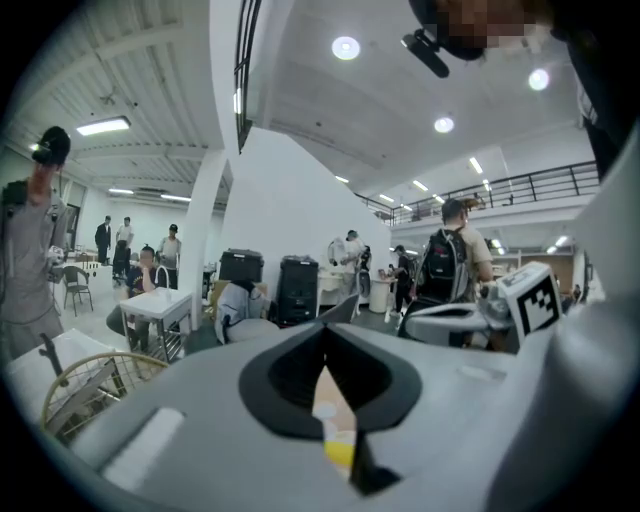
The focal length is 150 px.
Question: Looking at this photo, what's the depth of the surface at (314,118)? Round it. Say it as you would aloud.
Answer: Four hundred forty-six centimetres.

Question: Need to know the nearer one: the surface at (340,253) or the surface at (436,211).
Answer: The surface at (340,253).

Question: The surface at (237,168) — depth? Round it. Say it as you would aloud.
Answer: Two hundred thirty-six centimetres.

Question: If I drew a straight line from the surface at (436,211) to the surface at (237,168), how long would it be? Round it. Say it as you would aloud.
Answer: Six hundred fifty-two centimetres.

Question: From the camera, how far is the surface at (418,127)? Round it. Say it as you would aloud.
Answer: Three hundred eighty-two centimetres.

Question: The surface at (417,230) is how far from the camera? Round it. Say it as you would aloud.
Answer: Four hundred eighty-three centimetres.

